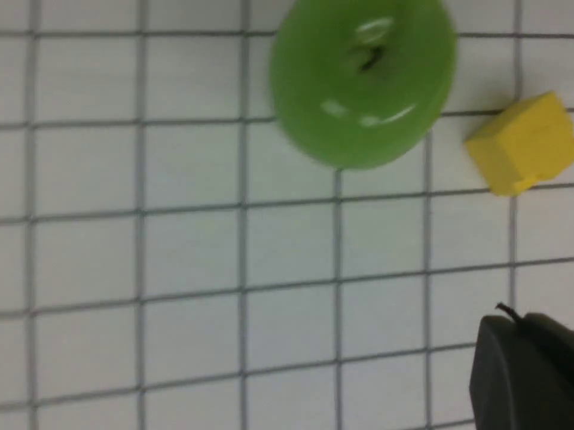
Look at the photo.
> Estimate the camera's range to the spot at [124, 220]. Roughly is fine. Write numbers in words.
twenty-six centimetres
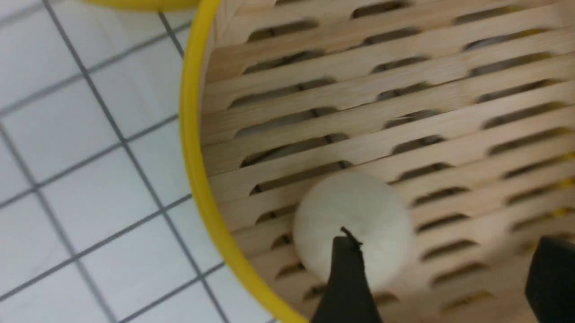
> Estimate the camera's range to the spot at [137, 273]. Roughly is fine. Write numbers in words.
twenty-one centimetres
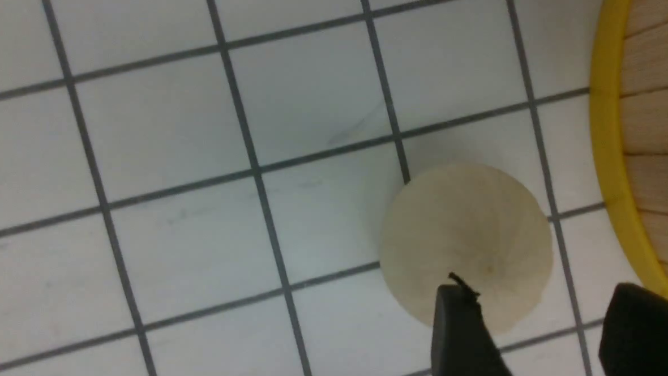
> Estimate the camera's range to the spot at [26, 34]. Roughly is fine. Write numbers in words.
sixteen centimetres
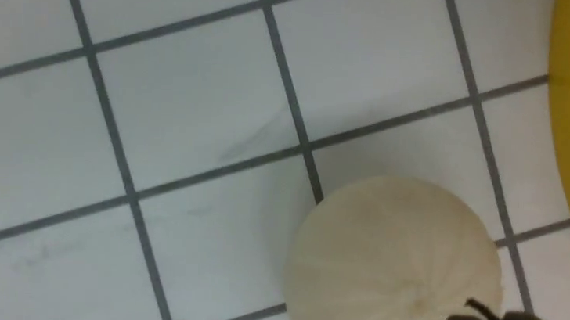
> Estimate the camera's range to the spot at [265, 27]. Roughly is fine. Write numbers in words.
nineteen centimetres
